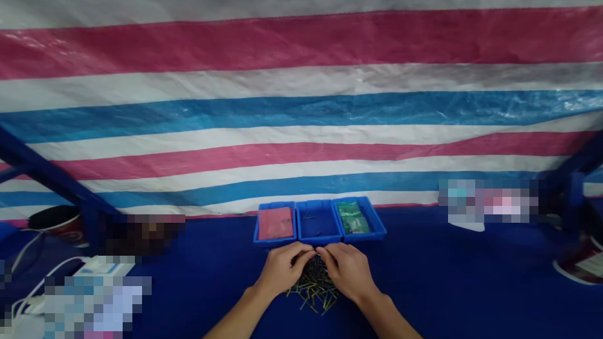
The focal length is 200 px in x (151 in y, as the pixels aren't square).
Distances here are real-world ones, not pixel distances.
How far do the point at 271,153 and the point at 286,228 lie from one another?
0.239 m

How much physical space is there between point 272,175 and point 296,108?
22.1cm

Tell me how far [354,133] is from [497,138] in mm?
314

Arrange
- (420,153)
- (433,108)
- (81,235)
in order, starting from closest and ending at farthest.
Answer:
(433,108), (420,153), (81,235)

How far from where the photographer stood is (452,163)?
48.5cm

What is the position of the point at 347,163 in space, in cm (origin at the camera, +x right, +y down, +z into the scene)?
(11.4, -2.0, 50.0)

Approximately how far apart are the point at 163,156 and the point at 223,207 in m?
0.222

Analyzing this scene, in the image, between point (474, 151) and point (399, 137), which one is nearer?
point (399, 137)

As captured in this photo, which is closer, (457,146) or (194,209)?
(457,146)

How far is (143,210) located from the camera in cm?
54.4

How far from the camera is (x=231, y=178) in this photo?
503 millimetres

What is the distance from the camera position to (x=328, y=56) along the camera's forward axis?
305mm

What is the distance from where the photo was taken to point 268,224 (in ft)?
1.577

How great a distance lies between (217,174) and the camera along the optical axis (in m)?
0.495

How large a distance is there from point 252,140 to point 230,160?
90 millimetres

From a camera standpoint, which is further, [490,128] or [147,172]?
[147,172]

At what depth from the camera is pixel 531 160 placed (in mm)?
454

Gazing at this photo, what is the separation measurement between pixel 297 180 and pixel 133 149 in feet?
1.211

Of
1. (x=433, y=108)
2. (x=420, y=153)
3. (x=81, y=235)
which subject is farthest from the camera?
(x=81, y=235)

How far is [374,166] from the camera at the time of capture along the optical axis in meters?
0.506

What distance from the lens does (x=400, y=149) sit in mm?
439

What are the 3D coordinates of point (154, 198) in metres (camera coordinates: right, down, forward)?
(-0.376, 0.099, 0.519)

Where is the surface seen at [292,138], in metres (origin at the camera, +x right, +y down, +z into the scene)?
(-0.020, -0.089, 0.448)
